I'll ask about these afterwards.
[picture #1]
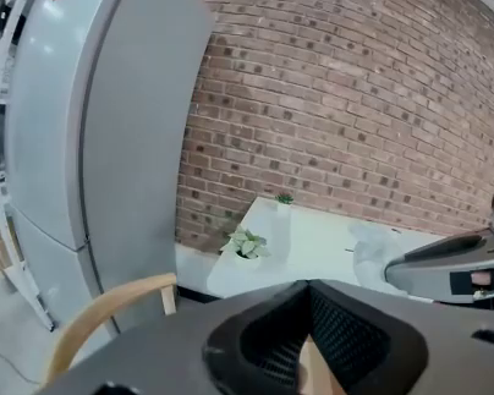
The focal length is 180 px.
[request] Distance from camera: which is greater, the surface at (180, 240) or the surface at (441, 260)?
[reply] the surface at (180, 240)
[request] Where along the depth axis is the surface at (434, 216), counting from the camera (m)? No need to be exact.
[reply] 0.73 meters
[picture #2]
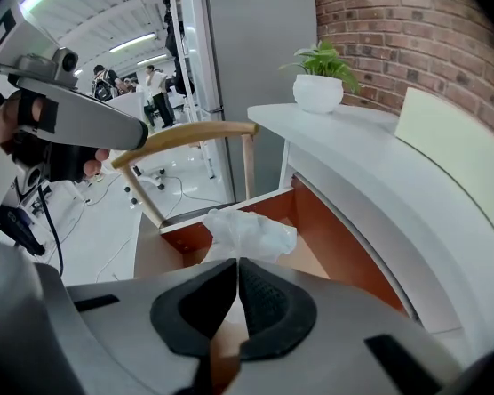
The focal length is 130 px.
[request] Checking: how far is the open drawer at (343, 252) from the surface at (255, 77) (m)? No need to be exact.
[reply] 0.63 meters
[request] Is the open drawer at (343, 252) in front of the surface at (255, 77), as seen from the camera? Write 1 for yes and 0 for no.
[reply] 1
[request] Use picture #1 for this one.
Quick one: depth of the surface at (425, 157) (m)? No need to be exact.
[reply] 0.67 meters
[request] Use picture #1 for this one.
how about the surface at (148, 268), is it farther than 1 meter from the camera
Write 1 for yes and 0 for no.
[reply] 0
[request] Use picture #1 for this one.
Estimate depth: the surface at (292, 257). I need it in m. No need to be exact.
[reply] 0.42 meters
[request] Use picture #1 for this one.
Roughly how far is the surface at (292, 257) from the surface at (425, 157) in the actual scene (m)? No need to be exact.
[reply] 0.93 meters
